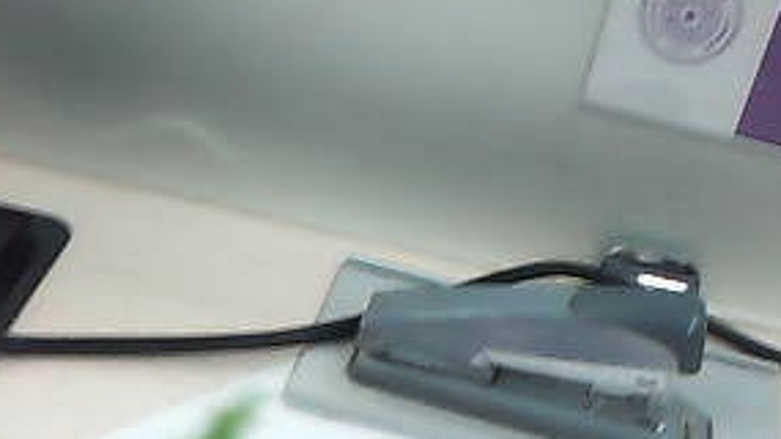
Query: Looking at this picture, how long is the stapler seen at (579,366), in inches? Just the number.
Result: 4.4
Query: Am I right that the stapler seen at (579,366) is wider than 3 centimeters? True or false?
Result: True
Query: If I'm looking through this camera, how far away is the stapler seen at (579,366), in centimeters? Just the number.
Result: 43.4
